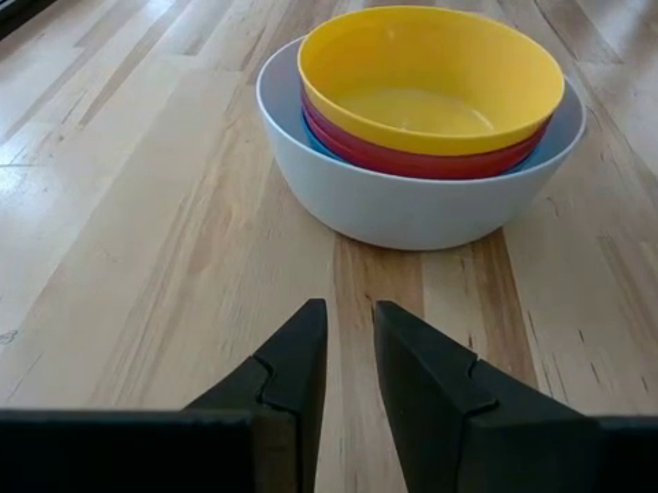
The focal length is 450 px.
Distance of the red bowl at (x=420, y=159) from the lens?
[a] 5 centimeters
[b] 9 centimeters
[c] 17 centimeters
[d] 3 centimeters
[c]
Please give the horizontal and the vertical move that line up the jaws with the red bowl at (x=420, y=159).
[a] right by 3 centimeters, then up by 3 centimeters
[b] right by 3 centimeters, then down by 3 centimeters
[c] left by 3 centimeters, then down by 3 centimeters
[d] left by 3 centimeters, then up by 3 centimeters
[a]
sideways offset the white bowl at (x=420, y=206) vs gripper
[a] left by 3 centimeters
[b] right by 3 centimeters
[b]
Tell me which way, left or right, the TCP should go for the yellow bowl at (x=431, y=82).
[a] right
[b] left
[a]
What's the approach distance from the fingertips to the yellow bowl at (x=431, y=82)?
[a] 4 centimeters
[b] 8 centimeters
[c] 38 centimeters
[d] 18 centimeters
[d]
Find the gripper-frame vertical offset from the pointing axis to the yellow bowl at (x=431, y=82).
[a] down by 6 centimeters
[b] up by 6 centimeters
[b]
Moving forward 6 centimeters along where it's aimed, does the hand stay short of the white bowl at (x=420, y=206)?
[a] No
[b] Yes
[b]
